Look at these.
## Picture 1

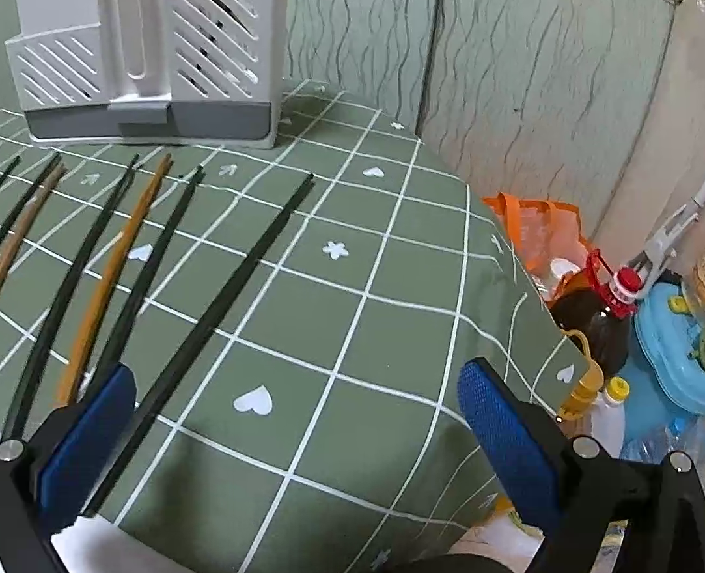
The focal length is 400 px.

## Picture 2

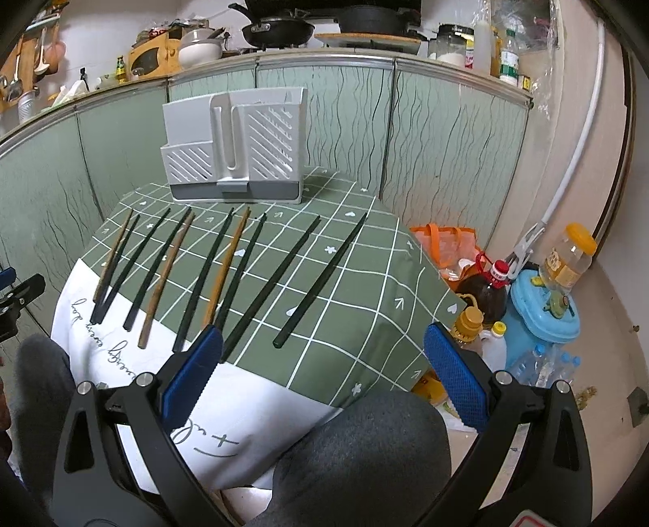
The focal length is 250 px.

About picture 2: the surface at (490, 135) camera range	0.556 metres
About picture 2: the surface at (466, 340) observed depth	0.385 metres
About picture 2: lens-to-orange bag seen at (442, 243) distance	0.673 metres
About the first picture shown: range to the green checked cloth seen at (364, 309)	0.198 metres
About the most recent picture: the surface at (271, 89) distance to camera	0.335 metres
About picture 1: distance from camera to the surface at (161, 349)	0.164 metres
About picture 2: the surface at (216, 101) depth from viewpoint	0.298 metres
